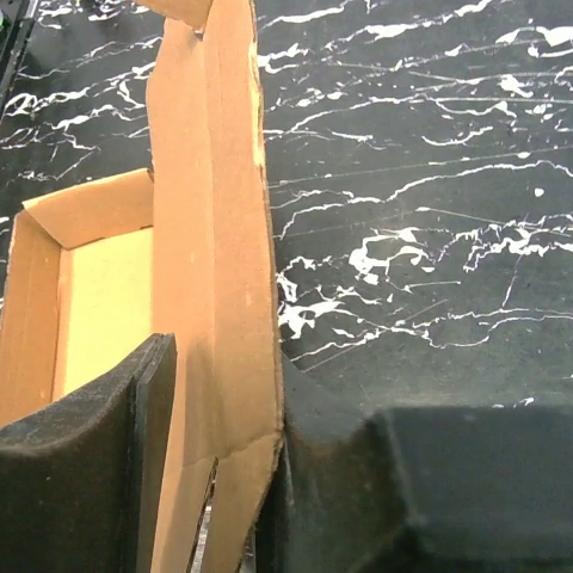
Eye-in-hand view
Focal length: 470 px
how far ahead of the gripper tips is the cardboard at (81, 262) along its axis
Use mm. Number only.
144
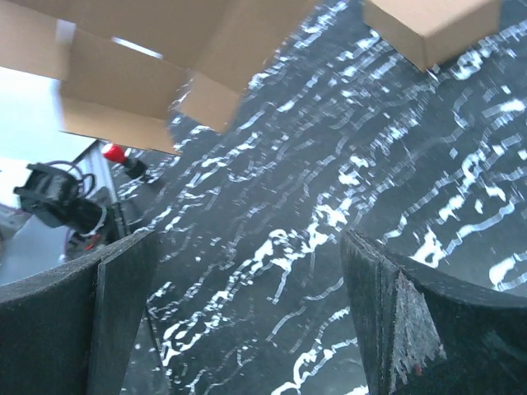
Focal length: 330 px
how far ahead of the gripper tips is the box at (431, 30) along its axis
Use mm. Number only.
315
